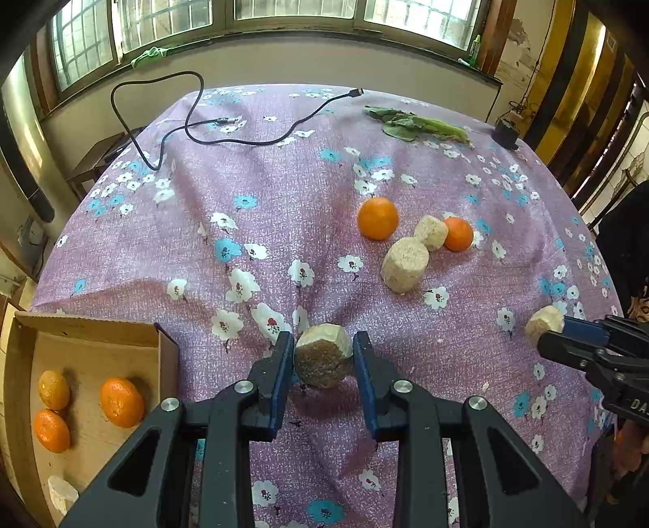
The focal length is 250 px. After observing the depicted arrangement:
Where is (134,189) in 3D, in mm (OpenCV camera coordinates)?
(-234, -104, 230)

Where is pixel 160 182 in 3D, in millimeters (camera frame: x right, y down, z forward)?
(-197, -111, 240)

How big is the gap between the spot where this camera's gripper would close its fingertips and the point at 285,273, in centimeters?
6.8

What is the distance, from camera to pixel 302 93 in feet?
1.288

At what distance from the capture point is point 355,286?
18.5 centimetres

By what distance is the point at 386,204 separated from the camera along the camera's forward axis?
0.201m

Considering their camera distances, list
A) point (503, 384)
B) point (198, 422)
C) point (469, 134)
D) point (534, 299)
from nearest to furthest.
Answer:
point (198, 422) < point (503, 384) < point (534, 299) < point (469, 134)

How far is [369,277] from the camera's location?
191 mm

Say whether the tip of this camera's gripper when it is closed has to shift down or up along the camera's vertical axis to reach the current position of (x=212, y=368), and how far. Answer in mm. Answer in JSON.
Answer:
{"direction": "down", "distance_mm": 28}

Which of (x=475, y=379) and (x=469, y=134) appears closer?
(x=475, y=379)

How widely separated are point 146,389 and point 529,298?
35.4 cm

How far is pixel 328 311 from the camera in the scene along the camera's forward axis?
170mm

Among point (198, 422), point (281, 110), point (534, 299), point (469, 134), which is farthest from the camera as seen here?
point (469, 134)

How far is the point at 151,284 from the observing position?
6.70 inches

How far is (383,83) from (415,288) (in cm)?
116.1

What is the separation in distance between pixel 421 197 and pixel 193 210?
0.790 ft

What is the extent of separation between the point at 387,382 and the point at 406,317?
0.103m

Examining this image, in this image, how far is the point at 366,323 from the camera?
6.77 inches

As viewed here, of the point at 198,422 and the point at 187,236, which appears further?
the point at 187,236

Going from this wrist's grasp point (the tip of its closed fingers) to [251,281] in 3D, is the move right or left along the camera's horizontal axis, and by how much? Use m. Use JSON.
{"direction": "left", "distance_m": 0.054}

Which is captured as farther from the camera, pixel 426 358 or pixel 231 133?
pixel 231 133

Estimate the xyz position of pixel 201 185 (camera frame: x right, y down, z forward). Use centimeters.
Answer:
(-13.3, -9.6, 23.6)

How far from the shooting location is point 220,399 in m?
0.069

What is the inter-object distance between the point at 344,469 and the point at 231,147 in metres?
0.352

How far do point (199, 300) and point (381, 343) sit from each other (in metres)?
0.136

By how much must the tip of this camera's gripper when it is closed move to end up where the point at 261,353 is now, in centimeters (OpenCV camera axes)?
(-4.2, 1.8, 2.6)

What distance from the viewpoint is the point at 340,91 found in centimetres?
41.4
